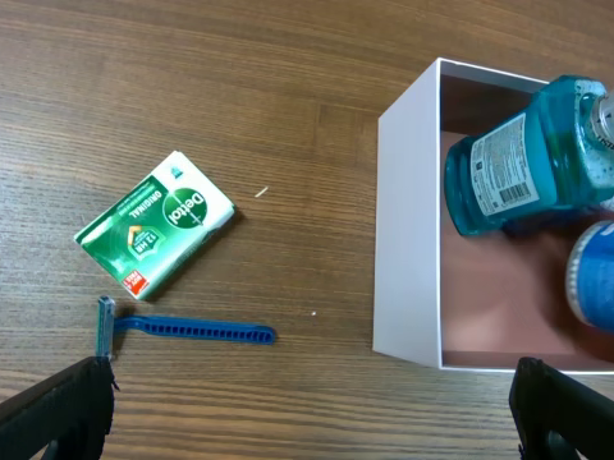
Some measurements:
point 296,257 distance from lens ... 0.311 m
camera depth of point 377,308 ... 0.310 m
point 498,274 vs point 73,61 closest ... point 73,61
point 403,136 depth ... 0.295 m
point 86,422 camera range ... 0.085 m
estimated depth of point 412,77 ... 0.364 m
